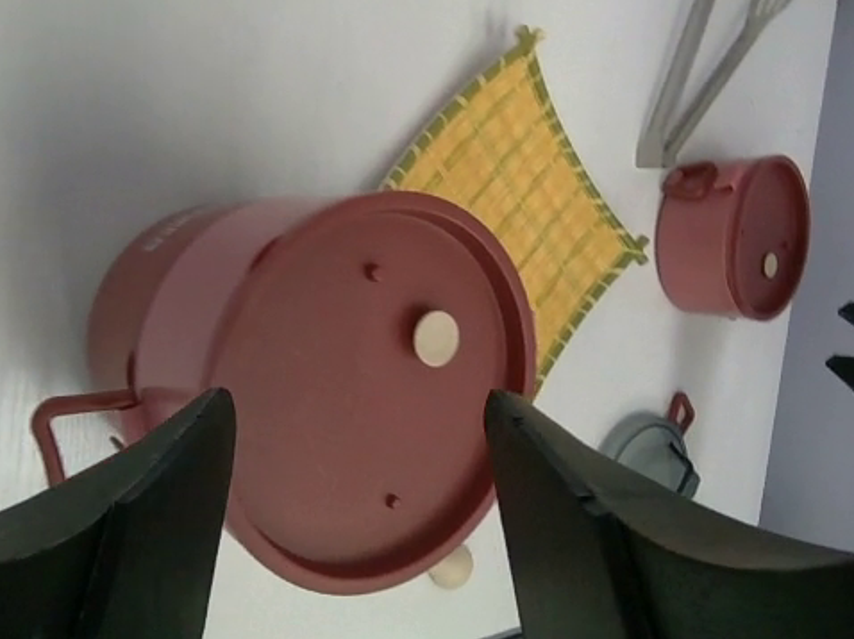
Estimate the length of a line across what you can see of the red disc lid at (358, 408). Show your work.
True span ≈ 13.9 cm
Opposite edges: (298, 582), (433, 196)
Span in the image = √((433 − 298)² + (582 − 196)²) = 409 px
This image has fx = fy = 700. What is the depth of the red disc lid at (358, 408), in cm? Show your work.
Distance from the camera = focal length × true span / span in the image = 700 × 13.9 / 409 = 23.8 cm
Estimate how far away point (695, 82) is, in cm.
62.4
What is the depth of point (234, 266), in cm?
22.4
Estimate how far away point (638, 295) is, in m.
0.611
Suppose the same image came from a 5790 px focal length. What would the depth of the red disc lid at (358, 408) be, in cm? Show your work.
Distance from the camera = focal length × true span / span in the image = 5790 × 13.9 / 409 = 196.8 cm
